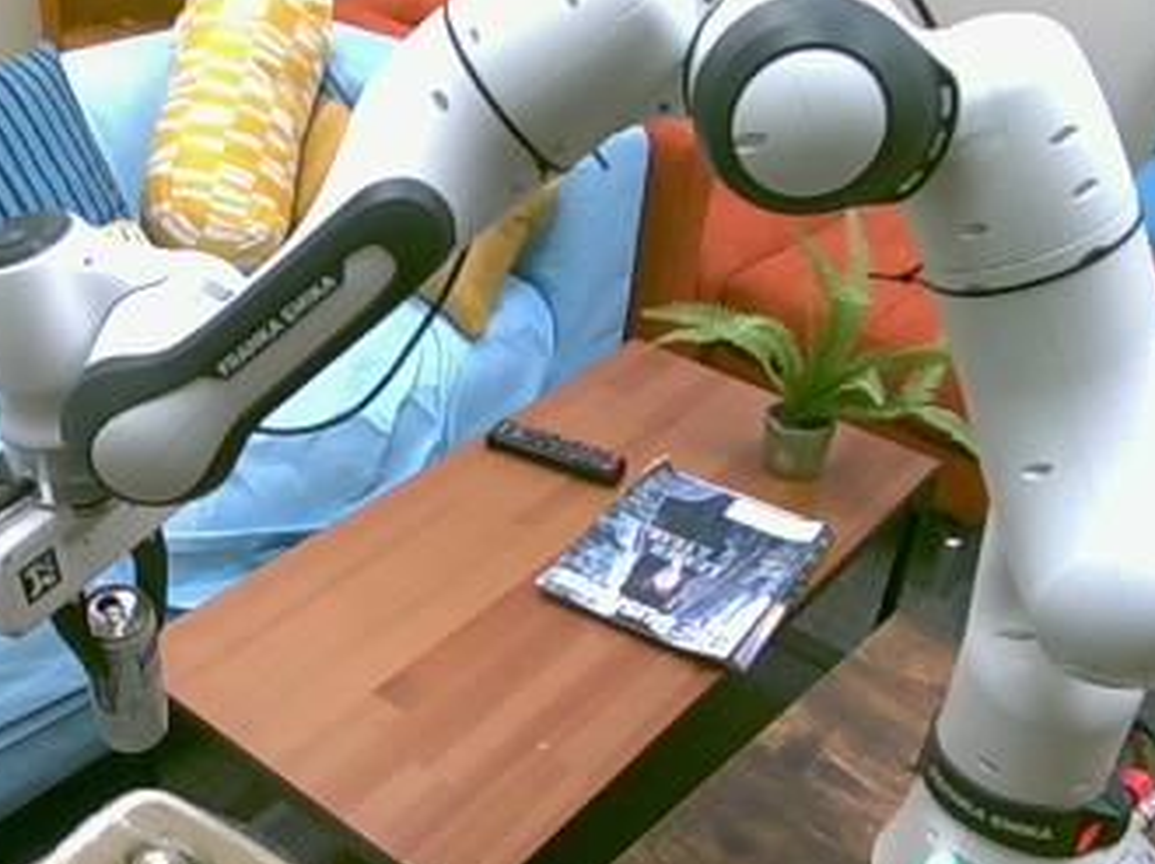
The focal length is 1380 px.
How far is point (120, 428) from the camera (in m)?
0.759
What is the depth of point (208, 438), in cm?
76.7
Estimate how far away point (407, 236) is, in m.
0.715
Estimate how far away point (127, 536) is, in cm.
97.5
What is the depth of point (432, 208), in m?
0.714
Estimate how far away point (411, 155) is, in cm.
71.4
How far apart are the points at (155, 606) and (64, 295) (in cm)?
30.0
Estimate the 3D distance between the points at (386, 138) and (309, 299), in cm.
9.2
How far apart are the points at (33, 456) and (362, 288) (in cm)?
27.4
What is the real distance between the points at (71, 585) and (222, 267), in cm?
24.9
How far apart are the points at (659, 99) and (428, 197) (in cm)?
13.4
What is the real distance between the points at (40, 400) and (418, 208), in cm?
28.5
